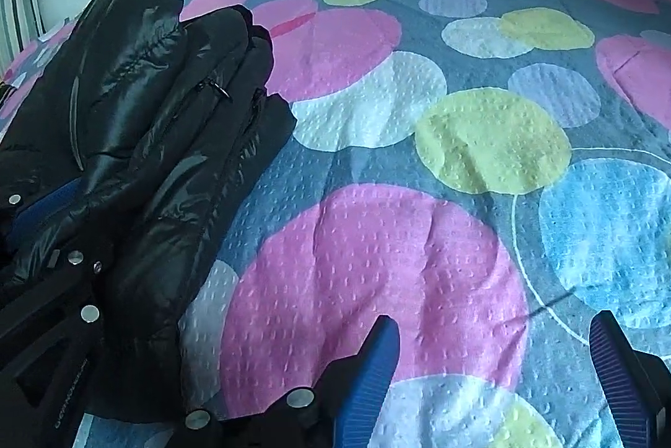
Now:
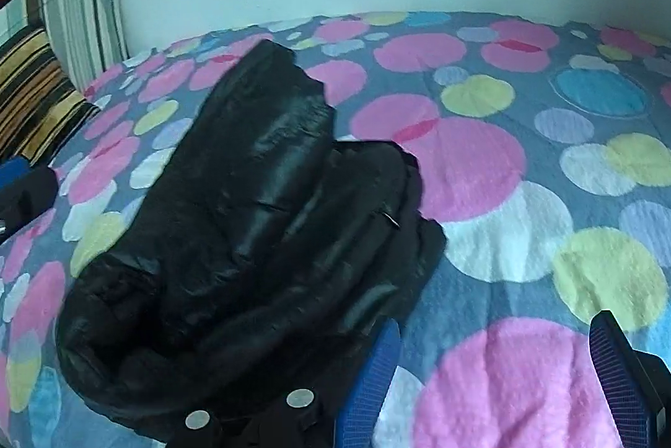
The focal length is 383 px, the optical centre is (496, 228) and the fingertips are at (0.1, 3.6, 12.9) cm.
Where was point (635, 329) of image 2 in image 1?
[524, 192]
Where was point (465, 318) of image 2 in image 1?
[298, 194]
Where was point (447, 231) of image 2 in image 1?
[297, 109]
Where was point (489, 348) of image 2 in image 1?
[320, 225]
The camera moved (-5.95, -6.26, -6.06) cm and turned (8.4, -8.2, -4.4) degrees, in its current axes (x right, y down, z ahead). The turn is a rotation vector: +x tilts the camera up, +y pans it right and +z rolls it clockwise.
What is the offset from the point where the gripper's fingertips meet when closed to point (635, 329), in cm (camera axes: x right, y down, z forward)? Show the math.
Same point in image 1: (524, 192)
Lens distortion: too large to triangulate
Depth ≈ 26.9 cm
Right of the camera ≈ 10.5 cm
Down from the camera ≈ 7.7 cm
Offset = (right, down, depth) - fingertips = (10.5, 7.7, 26.9) - (0.1, 3.6, 12.9) = (10.4, 4.1, 14.0) cm
Is that point where the fingertips would close? no
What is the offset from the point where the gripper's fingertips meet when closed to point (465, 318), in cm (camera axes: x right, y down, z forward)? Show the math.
Same point in image 1: (298, 194)
Lens distortion: too large to triangulate
Depth ≈ 27.2 cm
Right of the camera ≈ -2.3 cm
Down from the camera ≈ 6.6 cm
Offset = (right, down, depth) - fingertips = (-2.3, 6.6, 27.2) - (0.1, 3.6, 12.9) = (-2.4, 3.0, 14.3) cm
Is that point where the fingertips would close? no
